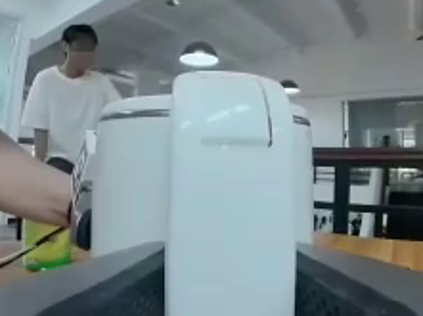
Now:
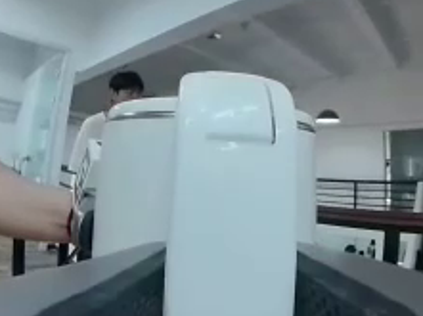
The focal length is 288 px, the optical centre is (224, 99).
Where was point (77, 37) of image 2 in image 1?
[34, 2]
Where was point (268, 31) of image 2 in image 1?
[228, 0]
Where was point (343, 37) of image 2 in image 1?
[303, 7]
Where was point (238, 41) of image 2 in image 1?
[196, 9]
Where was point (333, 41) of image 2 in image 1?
[293, 11]
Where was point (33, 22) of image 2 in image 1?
out of view
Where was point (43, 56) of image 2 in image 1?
out of view
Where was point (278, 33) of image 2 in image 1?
[238, 2]
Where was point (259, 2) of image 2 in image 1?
out of view
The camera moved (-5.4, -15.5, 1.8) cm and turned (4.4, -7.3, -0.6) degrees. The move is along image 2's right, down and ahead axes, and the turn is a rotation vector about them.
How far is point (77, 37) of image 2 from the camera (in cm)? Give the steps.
In image 1: (34, 2)
Lens distortion: too large to triangulate
Depth by eye: about 339.5 cm
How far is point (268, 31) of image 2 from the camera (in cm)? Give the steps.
In image 1: (228, 0)
Lens distortion: small
With the camera's turn undone = (228, 0) rotated by (-4.4, 7.3, 0.6) degrees = (265, 24)
Parallax in y = 24 - 31 = -7 px, too small to triangulate
Depth by eye: about 492.2 cm
